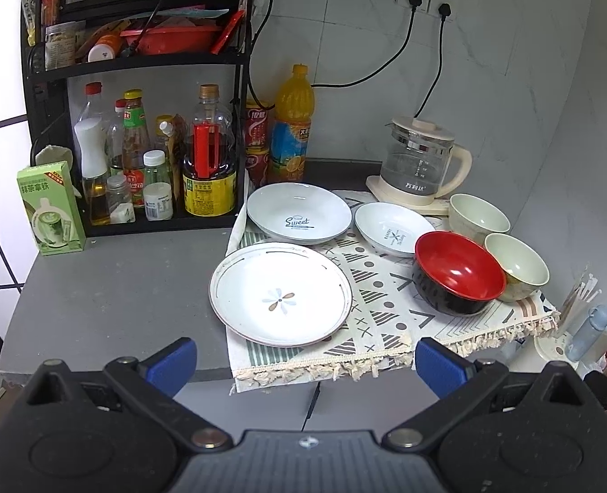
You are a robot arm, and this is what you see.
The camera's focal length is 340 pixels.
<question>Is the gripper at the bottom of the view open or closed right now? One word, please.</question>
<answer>Open</answer>
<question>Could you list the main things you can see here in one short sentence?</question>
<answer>I can see white plates, bowls, a glass kettle, a fringed patterned cloth, a black shelf of bottles, a green box and a gripper.</answer>
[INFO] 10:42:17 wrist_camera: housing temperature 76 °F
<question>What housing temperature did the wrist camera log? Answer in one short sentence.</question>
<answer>The wrist camera logged a housing temperature of 76 °F.</answer>
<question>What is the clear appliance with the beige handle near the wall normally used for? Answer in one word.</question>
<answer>Boiling</answer>
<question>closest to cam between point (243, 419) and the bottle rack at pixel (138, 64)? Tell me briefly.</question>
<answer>That would be the bottle rack at pixel (138, 64).</answer>
